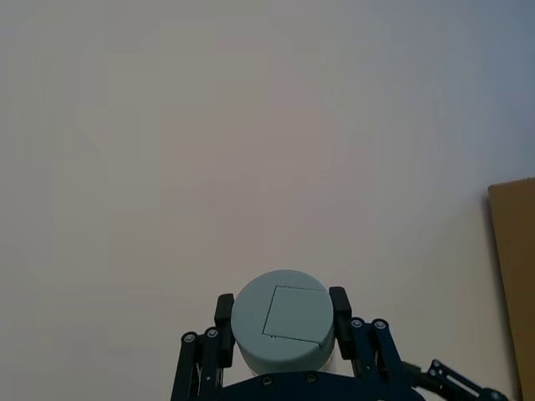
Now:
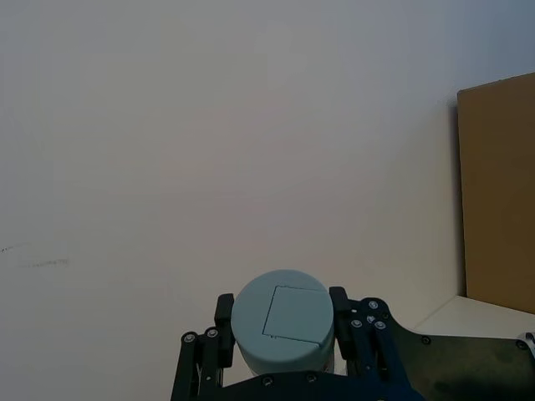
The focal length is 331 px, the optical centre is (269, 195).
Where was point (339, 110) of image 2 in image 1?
[369, 212]
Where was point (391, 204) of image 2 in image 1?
[426, 300]
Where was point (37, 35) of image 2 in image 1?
[129, 171]
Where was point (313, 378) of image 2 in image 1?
on the gripper
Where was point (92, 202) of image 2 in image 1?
[153, 300]
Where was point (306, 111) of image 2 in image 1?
[338, 215]
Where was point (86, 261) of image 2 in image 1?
[144, 352]
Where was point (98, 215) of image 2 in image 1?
[157, 312]
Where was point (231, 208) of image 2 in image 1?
hidden
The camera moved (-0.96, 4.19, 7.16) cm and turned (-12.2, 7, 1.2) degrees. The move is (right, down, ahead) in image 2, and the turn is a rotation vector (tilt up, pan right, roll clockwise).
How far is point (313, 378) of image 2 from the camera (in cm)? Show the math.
In image 1: it moves with the camera, so can't triangulate
Depth by eye ≈ 14.1 cm
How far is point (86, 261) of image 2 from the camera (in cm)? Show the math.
In image 1: (144, 352)
Lens distortion: small
Corrected for the turn = (144, 352) rotated by (12.2, -7, -1.2) degrees = (110, 281)
Disparity in x = 110 - 86 = 24 px
Pixels from centre = 110 - 269 = -159 px
Depth = (focal length · move right - pixels from centre · move ahead) / disparity = (331 · (-0.96) - (-159) · 7.16) / 24 = (-317.76 - (-1138.44)) / 24 = 820.68 / 24 = 34.2 cm
